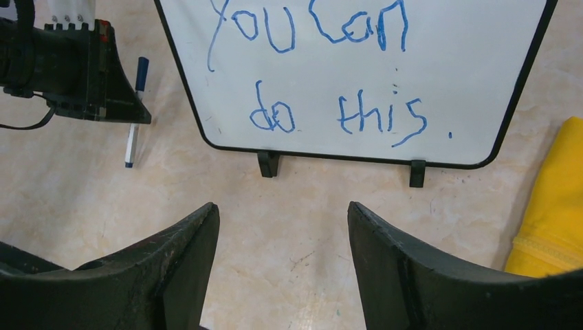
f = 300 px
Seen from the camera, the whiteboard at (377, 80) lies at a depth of 246 mm.
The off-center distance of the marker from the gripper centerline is 181 mm to the left.
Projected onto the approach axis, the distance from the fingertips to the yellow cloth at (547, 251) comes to 21 mm.
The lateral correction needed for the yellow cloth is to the right.
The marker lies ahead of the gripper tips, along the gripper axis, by 258 mm.
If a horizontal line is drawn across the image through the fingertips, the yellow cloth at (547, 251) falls below it.
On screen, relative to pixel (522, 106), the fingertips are lower.
